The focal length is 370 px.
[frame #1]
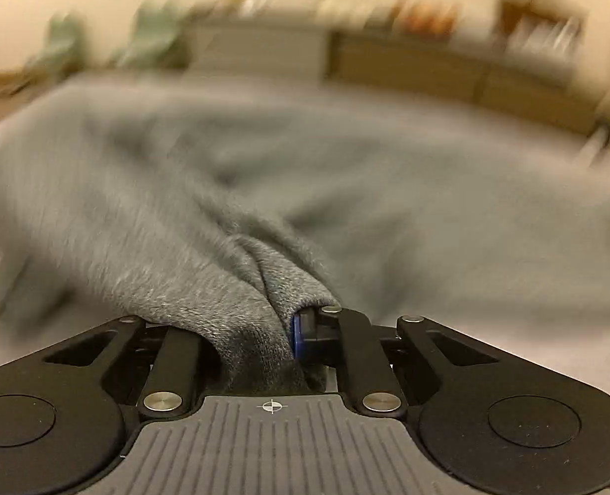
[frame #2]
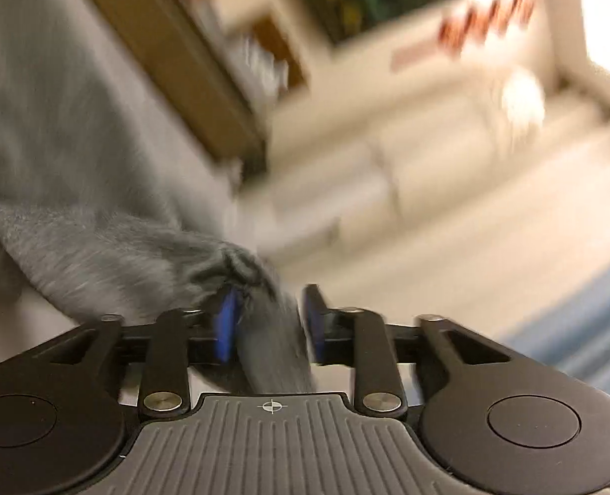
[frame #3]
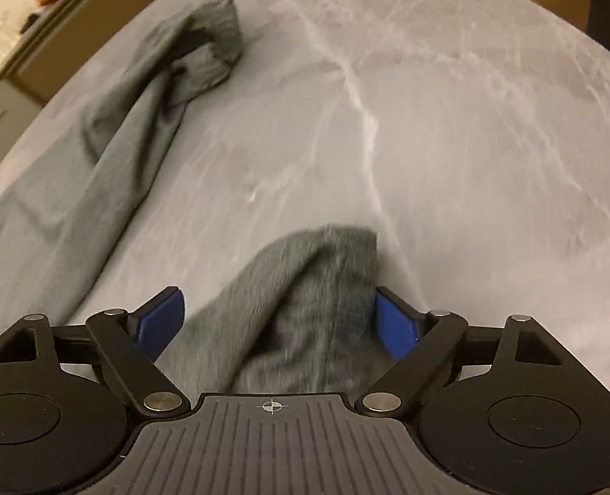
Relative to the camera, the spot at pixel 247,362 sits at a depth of 0.14 m.
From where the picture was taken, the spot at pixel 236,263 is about 0.19 m away.
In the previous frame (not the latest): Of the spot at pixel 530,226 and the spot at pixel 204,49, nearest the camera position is the spot at pixel 204,49.
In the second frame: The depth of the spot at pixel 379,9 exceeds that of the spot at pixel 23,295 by 1.32 m.
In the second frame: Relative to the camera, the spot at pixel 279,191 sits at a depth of 1.99 m.
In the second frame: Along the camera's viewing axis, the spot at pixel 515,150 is 1.77 m out.
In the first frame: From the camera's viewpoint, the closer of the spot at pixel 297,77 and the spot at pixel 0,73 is the spot at pixel 297,77.
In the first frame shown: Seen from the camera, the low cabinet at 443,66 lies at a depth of 1.21 m.
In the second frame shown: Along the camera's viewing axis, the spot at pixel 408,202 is 1.89 m out.
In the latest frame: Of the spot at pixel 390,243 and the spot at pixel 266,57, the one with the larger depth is the spot at pixel 266,57.
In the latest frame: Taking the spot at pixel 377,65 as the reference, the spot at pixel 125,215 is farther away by 0.03 m.
